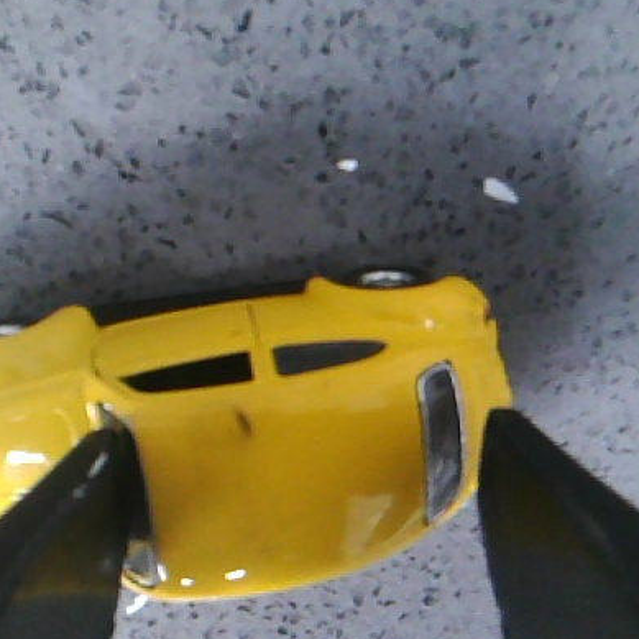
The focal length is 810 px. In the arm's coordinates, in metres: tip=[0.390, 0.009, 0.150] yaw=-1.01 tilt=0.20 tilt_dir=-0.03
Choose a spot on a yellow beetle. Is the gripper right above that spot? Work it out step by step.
Yellow beetle: at (306, 426)
Going straight down, the gripper lands at: (316, 482)
Gap right in the picture: about -0.001 m
Gap up in the picture: about 0.009 m
Picture right, in the arm's axes = (cos(yaw), sin(yaw)) = (cos(-1.01), sin(-1.01)) = (0.532, -0.847)
Picture up, in the arm's axes = (-sin(yaw), cos(yaw)) = (0.847, 0.532)
Move = gap right * picture right + gap up * picture up = -0.001 * (0.532, -0.847) + 0.009 * (0.847, 0.532) = (0.007, 0.006) m
Goal = tip + move = (0.390, 0.009) + (0.007, 0.006) = (0.397, 0.015) m
Distance to move = sqrt(0.007^2 + 0.006^2) = 0.009 m
Lined up (within 0.02 m)? 0.009 < 0.02, so yes
